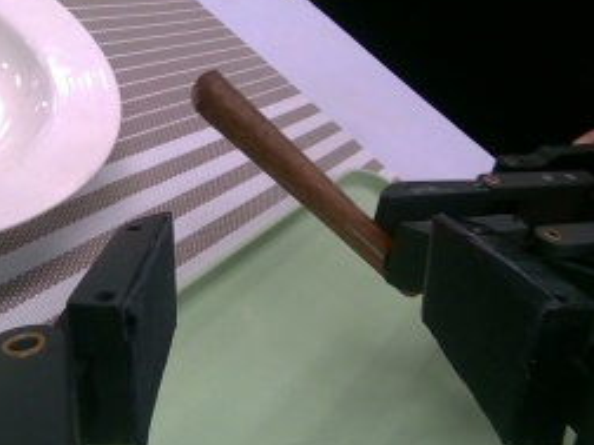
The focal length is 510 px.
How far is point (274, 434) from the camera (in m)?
0.211
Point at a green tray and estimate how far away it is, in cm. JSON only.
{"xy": [324, 432], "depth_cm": 22.3}
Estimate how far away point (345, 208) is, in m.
0.157
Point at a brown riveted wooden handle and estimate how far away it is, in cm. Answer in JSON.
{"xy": [222, 107], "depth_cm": 13.2}
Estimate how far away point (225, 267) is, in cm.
24.9
